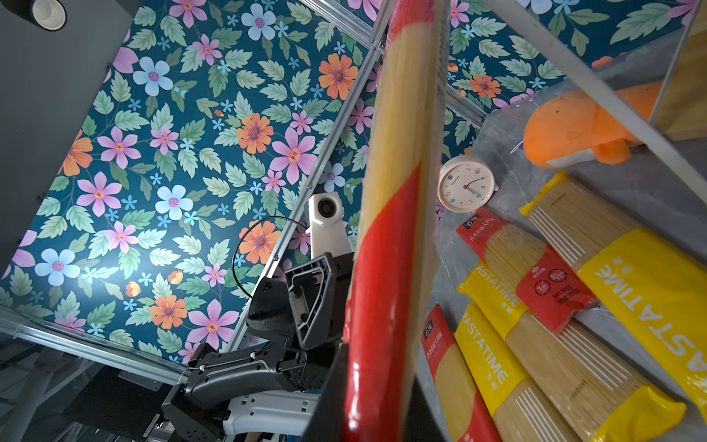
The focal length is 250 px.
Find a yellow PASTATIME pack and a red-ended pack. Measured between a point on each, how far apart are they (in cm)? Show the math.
Yellow PASTATIME pack: at (497, 370), depth ≈ 35.7 cm
Red-ended pack: at (526, 263), depth ≈ 38.4 cm
Offset in the image plane ≈ 15.2 cm
Depth offset = 38.4 - 35.7 = 2.7 cm
Straight-line distance = √(offset in the image plane² + depth offset²) = √(15.2² + 2.7²) = 15.4 cm
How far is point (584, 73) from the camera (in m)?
0.16
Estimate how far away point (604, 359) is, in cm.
26.4
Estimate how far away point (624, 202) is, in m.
0.33
